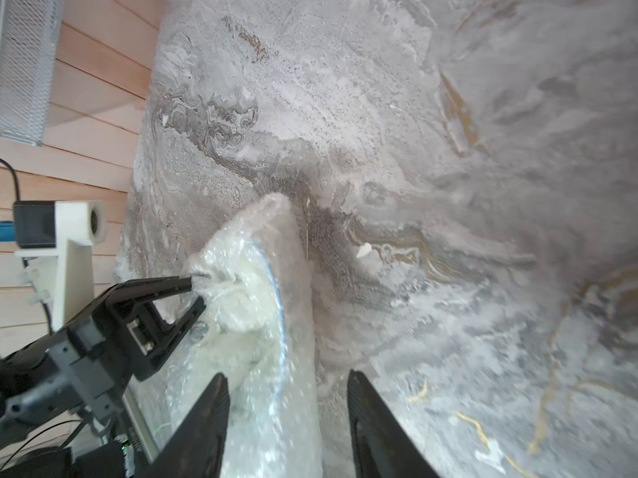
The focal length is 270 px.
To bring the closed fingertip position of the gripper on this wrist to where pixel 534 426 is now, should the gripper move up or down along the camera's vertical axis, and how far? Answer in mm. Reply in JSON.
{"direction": "down", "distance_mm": 34}

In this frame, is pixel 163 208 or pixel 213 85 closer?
pixel 213 85

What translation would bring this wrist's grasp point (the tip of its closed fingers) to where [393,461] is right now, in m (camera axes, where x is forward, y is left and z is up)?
(-0.034, -0.026, 0.004)

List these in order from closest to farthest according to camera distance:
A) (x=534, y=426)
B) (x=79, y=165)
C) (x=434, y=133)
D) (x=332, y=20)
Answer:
(x=534, y=426), (x=434, y=133), (x=332, y=20), (x=79, y=165)

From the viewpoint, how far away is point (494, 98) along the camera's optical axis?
0.157 m

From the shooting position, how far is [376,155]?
193mm

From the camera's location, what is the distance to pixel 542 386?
0.140 metres

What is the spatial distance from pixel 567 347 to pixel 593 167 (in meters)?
0.077

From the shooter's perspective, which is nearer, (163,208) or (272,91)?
(272,91)

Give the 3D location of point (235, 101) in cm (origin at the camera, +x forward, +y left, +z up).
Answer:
(29.0, 9.5, 14.4)

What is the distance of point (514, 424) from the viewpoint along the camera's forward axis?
0.144 meters

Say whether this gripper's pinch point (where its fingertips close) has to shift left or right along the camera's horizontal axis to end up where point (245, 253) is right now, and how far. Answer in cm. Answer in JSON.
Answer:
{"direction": "left", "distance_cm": 4.1}

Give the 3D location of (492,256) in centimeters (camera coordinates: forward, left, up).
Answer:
(15.3, -9.1, -0.9)

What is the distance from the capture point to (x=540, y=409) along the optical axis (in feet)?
0.458

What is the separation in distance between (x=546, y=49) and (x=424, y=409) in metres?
0.191

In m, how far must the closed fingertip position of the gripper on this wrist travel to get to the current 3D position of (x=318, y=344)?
0.118

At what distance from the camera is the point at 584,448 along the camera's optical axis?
131 mm

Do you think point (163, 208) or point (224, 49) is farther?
point (163, 208)

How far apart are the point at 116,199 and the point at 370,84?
0.561 meters

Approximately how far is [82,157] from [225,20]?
1.223 ft

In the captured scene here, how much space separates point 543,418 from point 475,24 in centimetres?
19.6

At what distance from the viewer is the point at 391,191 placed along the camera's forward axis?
0.610 feet

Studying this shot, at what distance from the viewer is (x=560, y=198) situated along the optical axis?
14.0 cm

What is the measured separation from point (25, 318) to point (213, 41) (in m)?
0.593

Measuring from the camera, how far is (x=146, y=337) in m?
0.180

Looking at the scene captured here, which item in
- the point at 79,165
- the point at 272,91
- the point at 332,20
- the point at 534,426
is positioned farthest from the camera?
the point at 79,165

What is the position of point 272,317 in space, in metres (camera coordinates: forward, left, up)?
(0.170, 0.031, -0.047)
